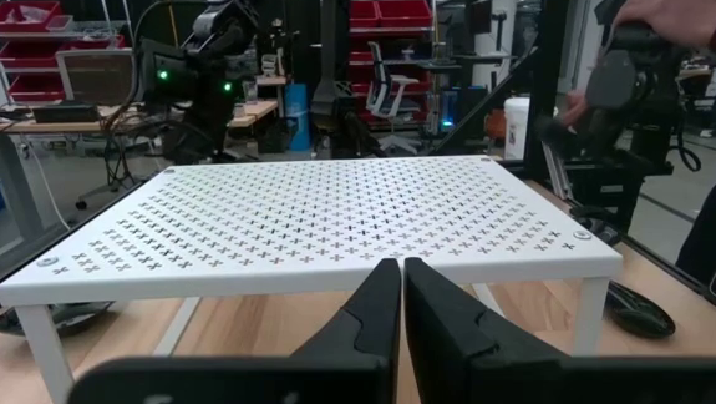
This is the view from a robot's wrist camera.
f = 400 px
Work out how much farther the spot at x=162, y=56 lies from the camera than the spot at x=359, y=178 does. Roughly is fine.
around 6 inches
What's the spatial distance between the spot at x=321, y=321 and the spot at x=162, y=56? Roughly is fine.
around 15 inches
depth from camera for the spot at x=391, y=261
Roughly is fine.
around 4 inches
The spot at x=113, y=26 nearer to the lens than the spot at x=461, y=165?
no
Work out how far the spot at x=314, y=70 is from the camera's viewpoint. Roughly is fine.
around 197 inches
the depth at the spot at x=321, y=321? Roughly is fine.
around 15 inches
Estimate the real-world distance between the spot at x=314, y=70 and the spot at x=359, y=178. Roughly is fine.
around 196 inches
